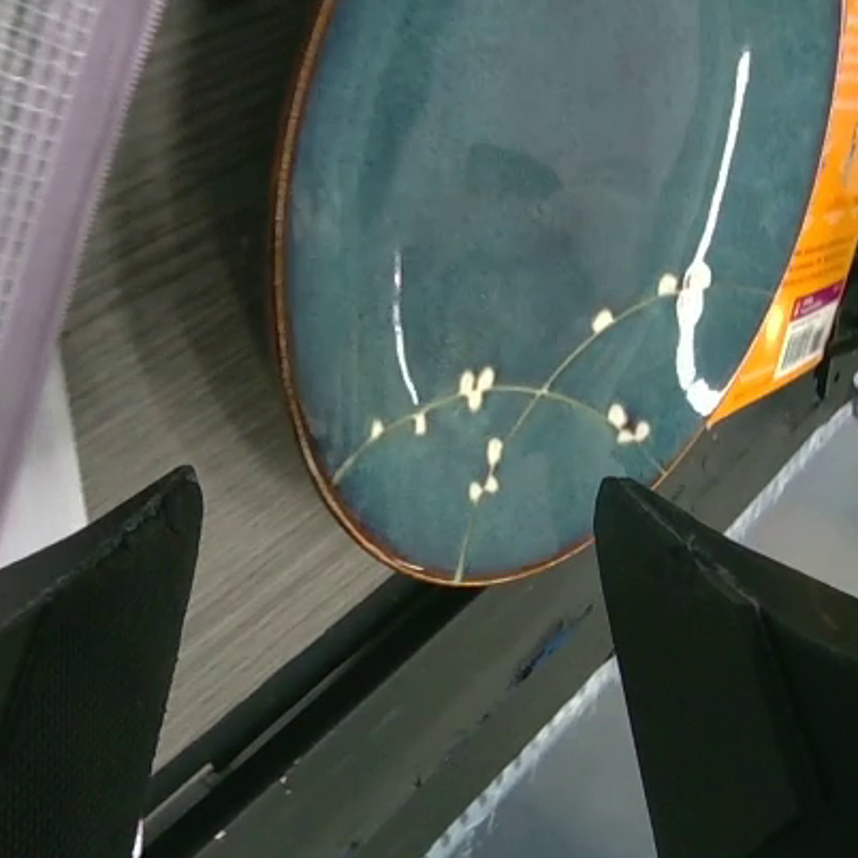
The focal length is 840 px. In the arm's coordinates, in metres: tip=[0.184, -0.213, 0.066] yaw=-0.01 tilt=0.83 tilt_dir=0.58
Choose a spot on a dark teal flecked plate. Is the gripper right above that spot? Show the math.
Dark teal flecked plate: at (560, 107)
Going straight down, the gripper lands at: (316, 428)
Error right in the image ≈ 0.098 m
Error up in the image ≈ 0.049 m
Image right, in the arm's axes = (cos(yaw), sin(yaw)) = (cos(-0.01), sin(-0.01)) = (1.000, -0.010)
Image up, in the arm's axes = (-sin(yaw), cos(yaw)) = (0.010, 1.000)
Move = error right × image right + error up × image up = 0.098 × (1.000, -0.010) + 0.049 × (0.010, 1.000) = (0.098, 0.048) m
Goal = tip + move = (0.184, -0.213) + (0.098, 0.048) = (0.282, -0.165) m
Distance to move = √(0.098² + 0.048²) = 0.109 m
Lined up (within 0.02 m)? 0.109 ≥ 0.02, so no
